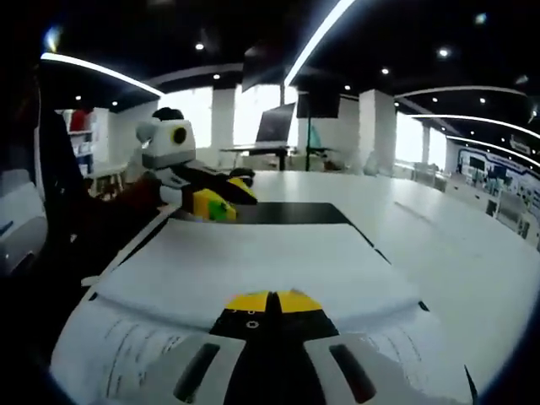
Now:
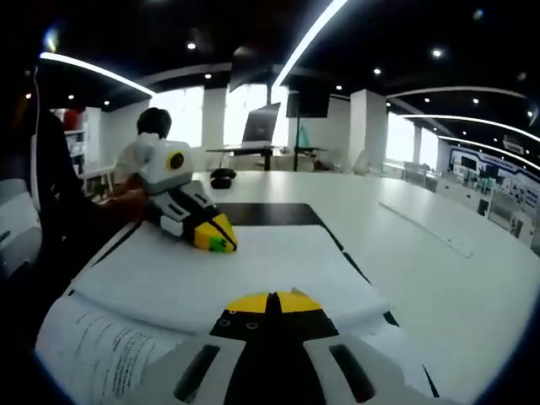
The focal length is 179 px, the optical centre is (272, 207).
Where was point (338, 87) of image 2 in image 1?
[347, 87]
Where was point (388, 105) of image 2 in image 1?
[396, 105]
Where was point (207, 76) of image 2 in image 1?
[216, 76]
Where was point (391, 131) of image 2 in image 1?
[399, 131]
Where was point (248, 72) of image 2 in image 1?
[260, 73]
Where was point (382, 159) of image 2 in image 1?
[392, 160]
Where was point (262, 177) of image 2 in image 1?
[278, 177]
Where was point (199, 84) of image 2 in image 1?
[208, 85]
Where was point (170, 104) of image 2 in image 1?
[179, 104]
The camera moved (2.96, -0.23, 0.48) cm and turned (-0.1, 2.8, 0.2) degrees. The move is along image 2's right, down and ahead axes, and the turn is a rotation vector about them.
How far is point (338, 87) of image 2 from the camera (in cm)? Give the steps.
Same point in image 1: (347, 87)
Lens distortion: too large to triangulate
Depth: about 370.6 cm
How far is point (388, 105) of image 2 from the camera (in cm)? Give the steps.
Same point in image 1: (396, 105)
Lens distortion: too large to triangulate
Depth: about 380.0 cm
